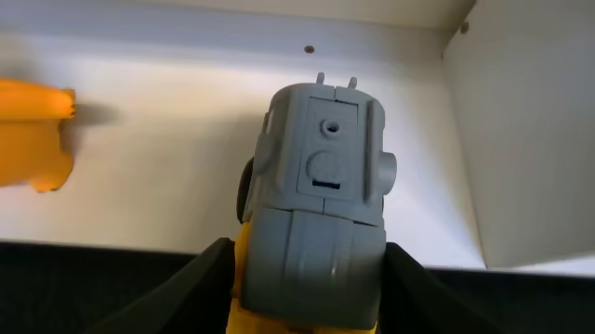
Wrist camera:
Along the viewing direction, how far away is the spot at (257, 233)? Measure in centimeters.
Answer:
8.4
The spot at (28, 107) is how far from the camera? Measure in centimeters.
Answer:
13.7
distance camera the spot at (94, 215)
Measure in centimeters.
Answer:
17.7
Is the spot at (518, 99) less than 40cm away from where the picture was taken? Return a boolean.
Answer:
true
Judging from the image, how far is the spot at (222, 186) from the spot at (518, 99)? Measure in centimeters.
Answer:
17.8
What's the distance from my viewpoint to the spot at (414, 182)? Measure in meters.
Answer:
0.200
